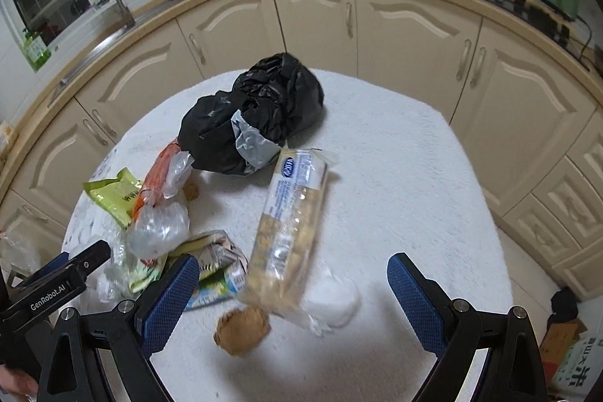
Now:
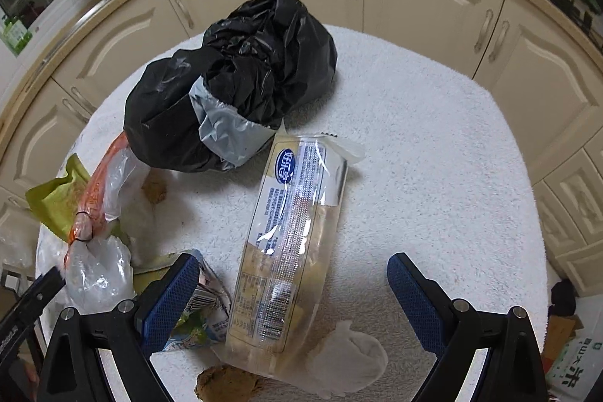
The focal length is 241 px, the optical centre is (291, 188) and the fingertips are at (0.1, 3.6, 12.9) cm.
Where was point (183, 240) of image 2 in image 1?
[212, 224]
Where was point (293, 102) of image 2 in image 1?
[293, 129]
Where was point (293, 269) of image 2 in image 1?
[292, 231]
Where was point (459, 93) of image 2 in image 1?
[417, 117]
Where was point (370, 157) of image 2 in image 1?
[346, 165]
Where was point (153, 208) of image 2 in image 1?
[188, 204]
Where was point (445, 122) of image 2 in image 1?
[404, 138]
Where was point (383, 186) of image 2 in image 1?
[356, 184]
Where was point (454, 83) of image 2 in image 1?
[414, 109]
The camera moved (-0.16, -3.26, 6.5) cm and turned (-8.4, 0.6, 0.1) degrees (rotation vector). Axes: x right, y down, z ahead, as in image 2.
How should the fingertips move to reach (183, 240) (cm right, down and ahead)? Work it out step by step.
Same point in image 1: (212, 224)
Lens distortion: small
With the camera's turn undone = (212, 224) rotated by (8.4, -0.6, -0.1) degrees = (210, 189)
Shift in y = 189 - 240 = -51 px
Pixels from centre = 189 - 188 = 1 px
Depth = (focal length × move down - pixels from centre × move ahead) / shift = (241 × (-3.26) - 1 × 6.5) / (-51) = (-785.66 - 6.5) / (-51) = -792.16 / (-51) = 15.5 cm
Right of the camera ≈ -7.6 cm
Down from the camera ≈ 3.7 cm
From the fingertips = (right, down, depth) - fingertips = (-7.6, 3.7, 15.5) - (0.1, 3.6, 12.9) = (-7.7, 0.1, 2.6) cm
Between the fingers? no
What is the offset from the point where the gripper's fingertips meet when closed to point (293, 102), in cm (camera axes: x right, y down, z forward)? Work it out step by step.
Same point in image 1: (293, 129)
Lens distortion: too large to triangulate
Estimated depth ≈ 13.7 cm
Right of the camera ≈ 0.1 cm
Down from the camera ≈ -5.1 cm
From the fingertips = (right, down, depth) - fingertips = (0.1, -5.1, 13.7) - (0.1, 3.6, 12.9) = (0.0, -8.7, 0.8) cm
Between the fingers? no
